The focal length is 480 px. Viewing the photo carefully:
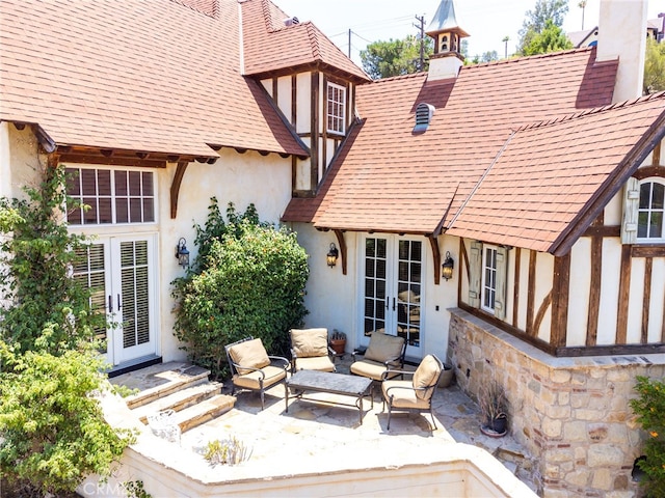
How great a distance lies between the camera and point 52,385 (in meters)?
5.52

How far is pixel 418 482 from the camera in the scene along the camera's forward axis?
5152mm

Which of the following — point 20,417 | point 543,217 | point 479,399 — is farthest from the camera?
point 479,399

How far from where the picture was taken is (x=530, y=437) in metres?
7.32

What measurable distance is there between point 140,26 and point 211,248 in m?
5.78

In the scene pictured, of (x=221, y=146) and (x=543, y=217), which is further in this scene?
(x=221, y=146)

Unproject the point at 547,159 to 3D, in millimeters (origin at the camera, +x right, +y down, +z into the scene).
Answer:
(3735, -1565, 8289)

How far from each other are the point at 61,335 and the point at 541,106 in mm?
10757

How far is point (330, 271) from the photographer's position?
11.9 meters

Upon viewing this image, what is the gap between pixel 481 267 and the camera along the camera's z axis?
9219mm

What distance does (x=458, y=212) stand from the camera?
9.61 m

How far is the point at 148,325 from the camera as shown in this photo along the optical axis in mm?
9375

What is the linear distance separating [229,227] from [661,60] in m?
22.7

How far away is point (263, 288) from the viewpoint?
9.94m

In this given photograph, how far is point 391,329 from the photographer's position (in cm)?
1114

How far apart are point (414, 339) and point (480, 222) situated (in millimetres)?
3556

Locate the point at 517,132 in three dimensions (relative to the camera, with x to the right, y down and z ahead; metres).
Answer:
(4.07, -2.57, 10.46)

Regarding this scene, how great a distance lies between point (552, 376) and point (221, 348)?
234 inches

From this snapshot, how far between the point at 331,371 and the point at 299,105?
6856 millimetres

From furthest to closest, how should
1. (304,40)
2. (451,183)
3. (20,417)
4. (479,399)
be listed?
(304,40) > (451,183) > (479,399) > (20,417)

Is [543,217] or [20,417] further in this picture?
[543,217]

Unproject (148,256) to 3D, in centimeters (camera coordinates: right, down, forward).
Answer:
(-360, 15, 929)

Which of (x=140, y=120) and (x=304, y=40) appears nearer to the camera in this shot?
(x=140, y=120)
